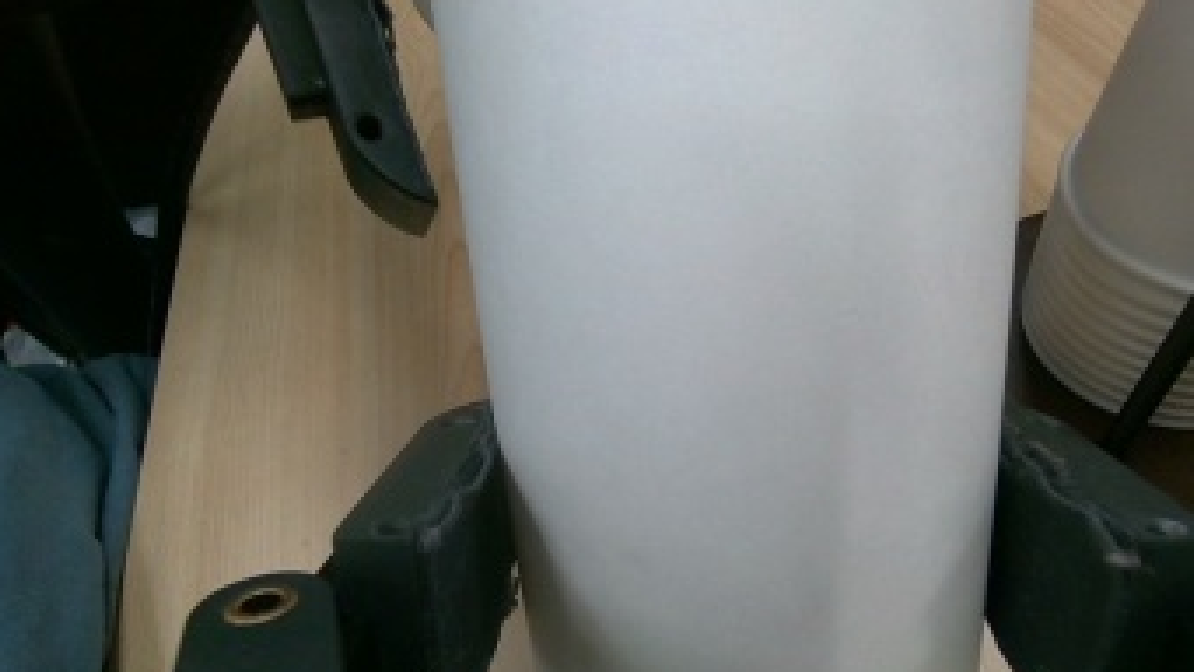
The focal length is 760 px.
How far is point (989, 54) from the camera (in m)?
0.063
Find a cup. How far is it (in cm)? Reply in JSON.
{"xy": [740, 397], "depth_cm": 6.6}
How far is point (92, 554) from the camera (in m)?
0.233
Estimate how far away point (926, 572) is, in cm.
7.5
